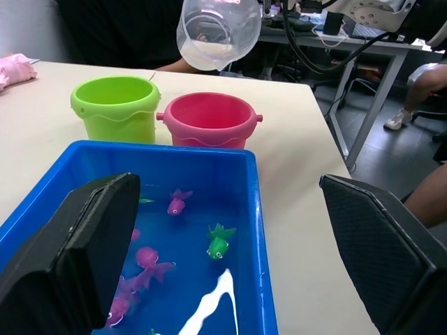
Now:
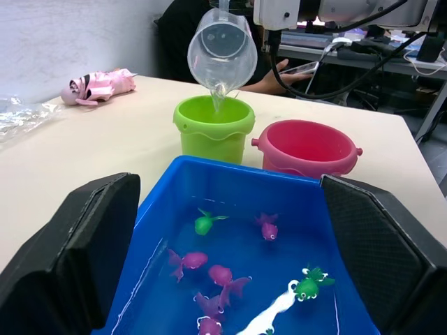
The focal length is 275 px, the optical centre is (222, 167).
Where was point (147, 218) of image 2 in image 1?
[36, 207]
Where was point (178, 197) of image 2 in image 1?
[80, 183]
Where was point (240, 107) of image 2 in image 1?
[143, 85]
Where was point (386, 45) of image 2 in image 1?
[297, 20]
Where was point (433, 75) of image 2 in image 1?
[337, 46]
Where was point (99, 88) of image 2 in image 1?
out of view
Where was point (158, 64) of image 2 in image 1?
[66, 48]
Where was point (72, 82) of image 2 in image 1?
out of view
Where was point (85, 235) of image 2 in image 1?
on the gripper
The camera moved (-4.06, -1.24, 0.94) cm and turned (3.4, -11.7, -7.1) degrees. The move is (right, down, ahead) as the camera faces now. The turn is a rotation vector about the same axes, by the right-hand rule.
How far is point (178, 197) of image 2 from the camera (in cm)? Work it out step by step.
Same point in image 1: (80, 183)
Lens distortion: small
Corrected for the turn = (80, 183) rotated by (-3.4, 11.7, 7.1) degrees = (143, 184)
Parallax in x = 143 - 178 = -35 px
Pixels from centre = 143 - 222 = -79 px
Depth = (focal length * move right - pixels from centre * move ahead) / parallax = (275 * (-4.06) - (-79) * 0.94) / (-35) = (-1116.5 - (-74.26)) / (-35) = -1042.24 / (-35) = 29.8 cm
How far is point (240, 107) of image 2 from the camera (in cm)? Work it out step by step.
Same point in image 1: (143, 85)
Lens distortion: small
Corrected for the turn = (143, 85) rotated by (-3.4, 11.7, 7.1) degrees = (211, 100)
Parallax in x = 211 - 240 = -29 px
Pixels from centre = 211 - 222 = -11 px
Depth = (focal length * move right - pixels from centre * move ahead) / parallax = (275 * (-4.06) - (-11) * 0.94) / (-29) = (-1116.5 - (-10.34)) / (-29) = -1106.16 / (-29) = 38.1 cm
